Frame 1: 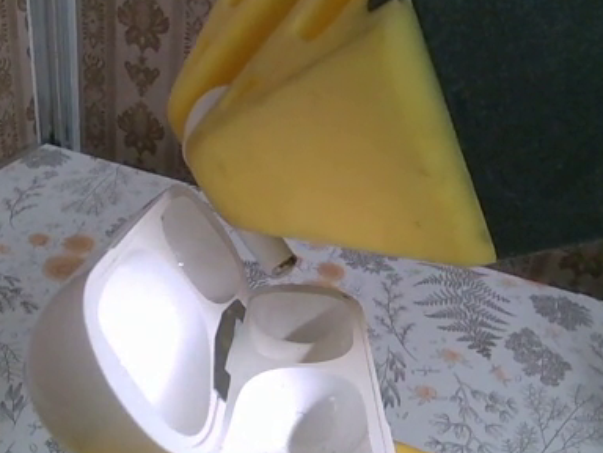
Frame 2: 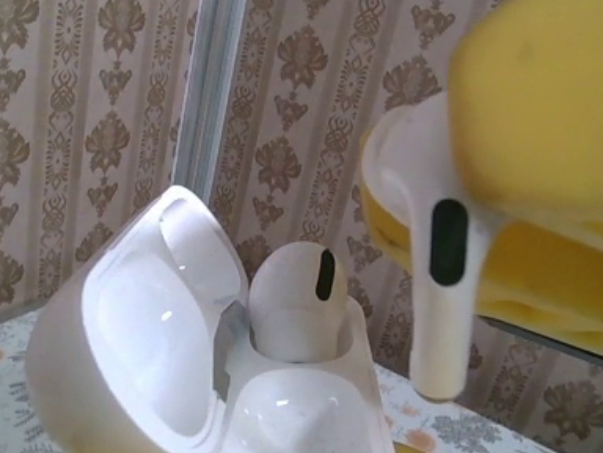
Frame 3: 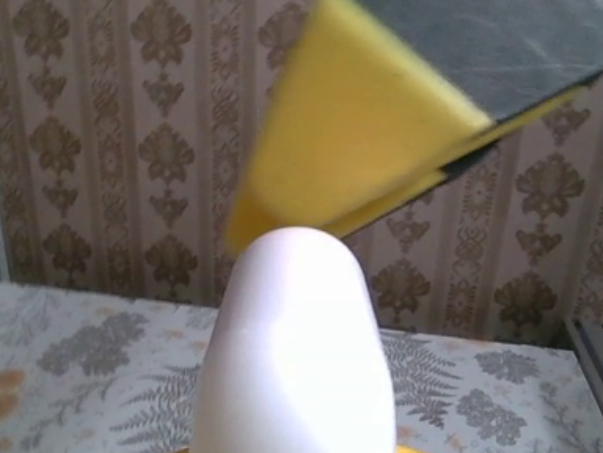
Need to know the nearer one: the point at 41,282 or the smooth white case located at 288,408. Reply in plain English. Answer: Of the point at 41,282 and the smooth white case located at 288,408, nearest the camera position is the smooth white case located at 288,408.
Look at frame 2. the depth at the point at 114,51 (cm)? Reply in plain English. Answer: The point at 114,51 has a depth from the camera of 65.7 cm.
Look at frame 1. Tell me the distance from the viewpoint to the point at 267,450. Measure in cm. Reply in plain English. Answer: The camera depth at the point at 267,450 is 6.6 cm.
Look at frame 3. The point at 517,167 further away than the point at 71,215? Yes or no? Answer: no
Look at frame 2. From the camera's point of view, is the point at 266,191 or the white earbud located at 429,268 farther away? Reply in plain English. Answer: Checking the white earbud located at 429,268 against the point at 266,191, the farther from the camera turns out to be the point at 266,191.
